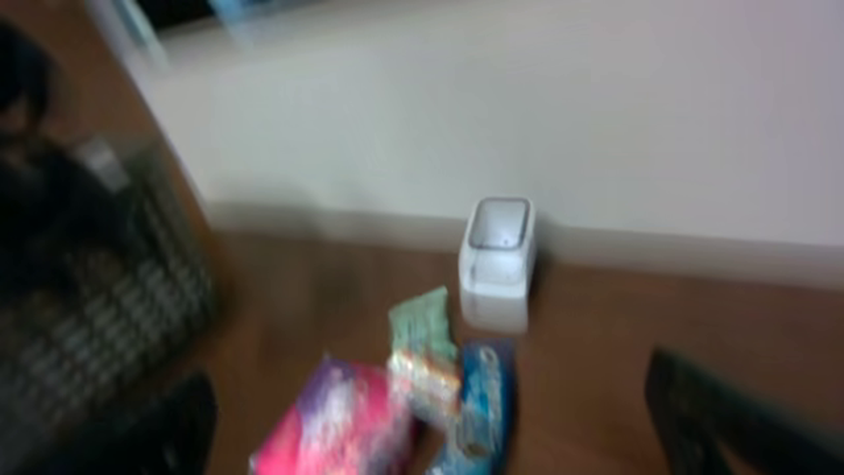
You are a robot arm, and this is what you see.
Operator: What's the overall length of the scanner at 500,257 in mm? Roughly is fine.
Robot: Roughly 172 mm.
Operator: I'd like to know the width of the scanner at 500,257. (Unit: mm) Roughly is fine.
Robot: That'd be about 90 mm.
